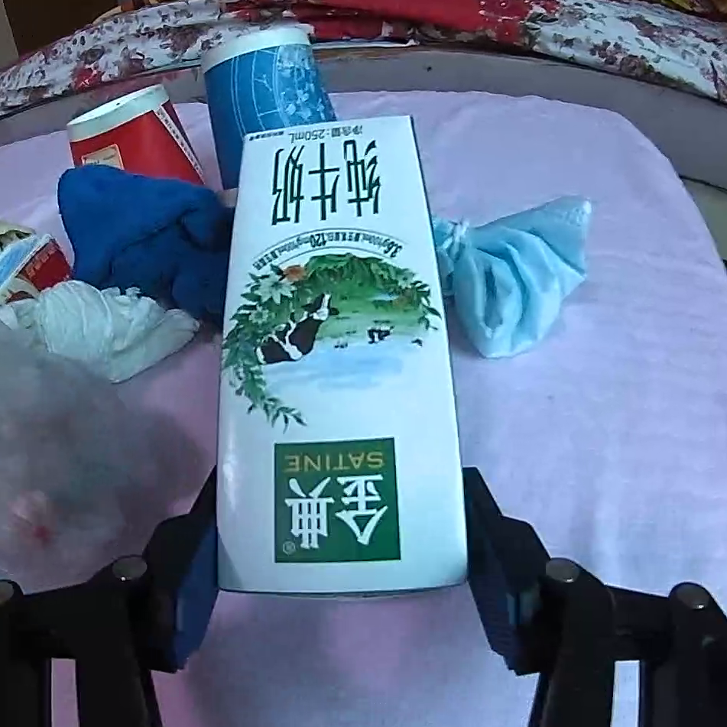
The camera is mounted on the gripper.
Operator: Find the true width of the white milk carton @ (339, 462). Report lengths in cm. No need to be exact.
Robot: About 5 cm, judging by the image.
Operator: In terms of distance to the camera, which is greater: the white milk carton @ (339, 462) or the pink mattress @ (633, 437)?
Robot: The pink mattress sits farther back.
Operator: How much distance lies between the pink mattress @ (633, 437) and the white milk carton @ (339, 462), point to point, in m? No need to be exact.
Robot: Around 0.10 m.
